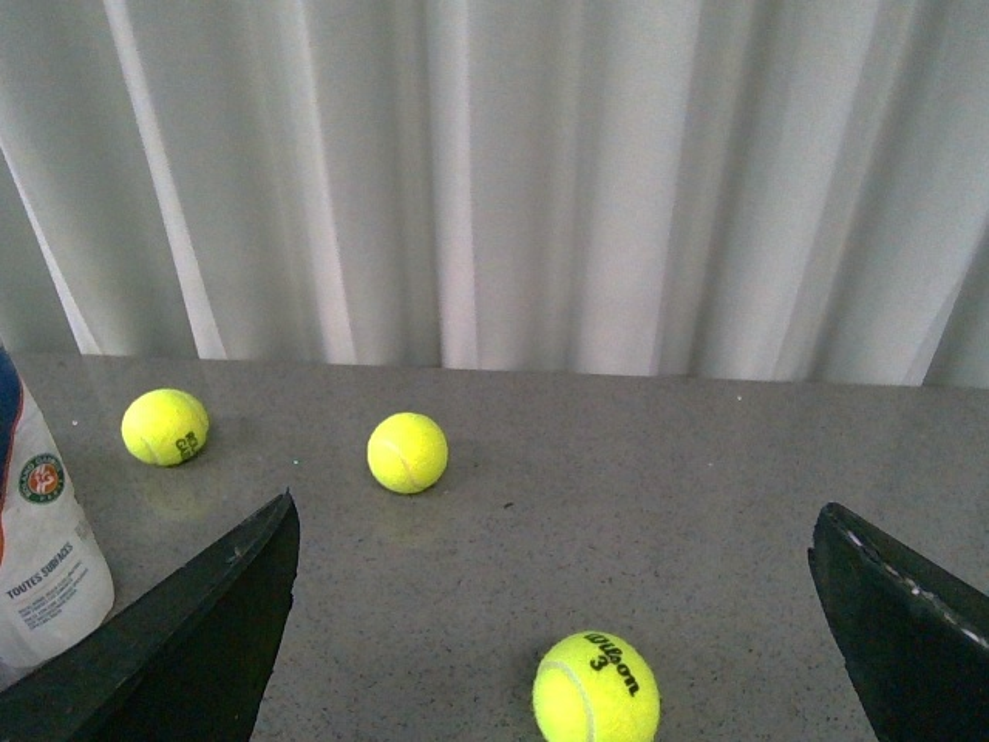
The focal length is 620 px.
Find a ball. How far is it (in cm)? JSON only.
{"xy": [595, 691], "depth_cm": 30.4}
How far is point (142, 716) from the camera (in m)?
0.064
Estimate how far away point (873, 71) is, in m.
0.539
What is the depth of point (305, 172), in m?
0.601
